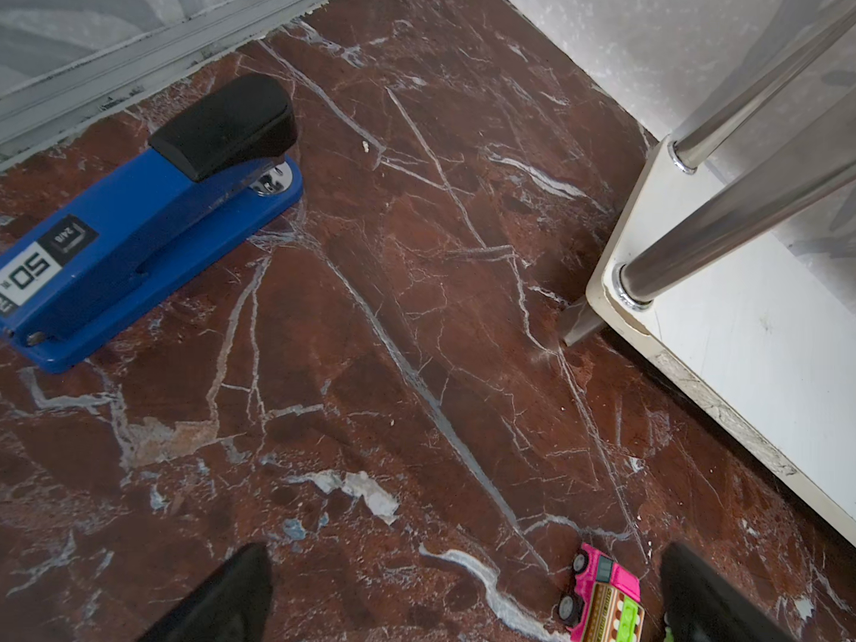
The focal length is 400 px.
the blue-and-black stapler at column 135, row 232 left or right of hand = left
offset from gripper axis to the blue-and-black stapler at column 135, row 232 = left by 13 cm, up by 5 cm
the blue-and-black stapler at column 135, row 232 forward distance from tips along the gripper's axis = 10 cm
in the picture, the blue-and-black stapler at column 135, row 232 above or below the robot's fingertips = above
